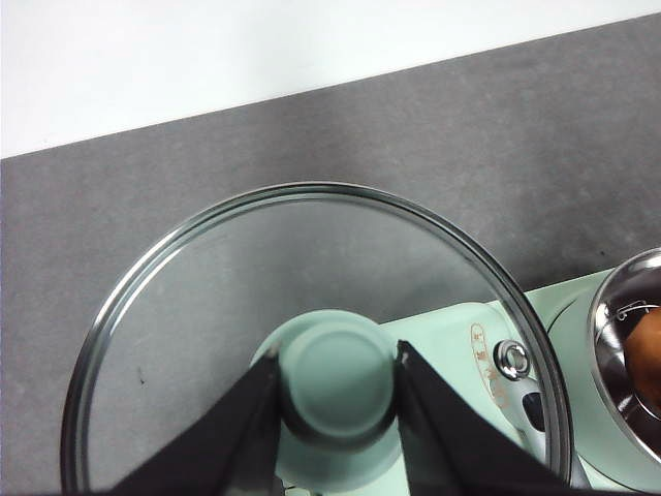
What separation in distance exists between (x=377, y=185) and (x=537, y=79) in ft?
0.80

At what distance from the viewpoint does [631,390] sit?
32.7cm

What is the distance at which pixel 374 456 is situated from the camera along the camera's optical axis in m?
0.11

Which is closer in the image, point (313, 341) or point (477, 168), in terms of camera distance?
point (313, 341)

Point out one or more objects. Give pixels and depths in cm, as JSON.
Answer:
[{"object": "lid", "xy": [207, 300], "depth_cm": 44.9}]

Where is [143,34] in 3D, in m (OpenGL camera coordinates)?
(-0.185, 0.203, -0.448)

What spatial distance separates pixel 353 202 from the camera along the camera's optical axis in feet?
0.59

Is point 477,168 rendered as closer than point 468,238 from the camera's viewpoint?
No

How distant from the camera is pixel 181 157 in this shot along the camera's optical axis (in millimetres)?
525

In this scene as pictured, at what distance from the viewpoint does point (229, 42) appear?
478mm

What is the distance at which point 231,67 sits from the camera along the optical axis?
507 mm

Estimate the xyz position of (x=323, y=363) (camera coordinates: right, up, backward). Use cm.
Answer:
(-0.3, -2.6, -10.8)

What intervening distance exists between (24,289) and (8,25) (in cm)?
24.3

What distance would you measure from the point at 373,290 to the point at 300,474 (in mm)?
315

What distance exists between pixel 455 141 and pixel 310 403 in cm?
47.2

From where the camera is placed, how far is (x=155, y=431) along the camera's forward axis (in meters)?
0.41

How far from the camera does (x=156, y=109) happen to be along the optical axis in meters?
0.53

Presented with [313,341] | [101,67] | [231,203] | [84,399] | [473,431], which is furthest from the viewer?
[101,67]
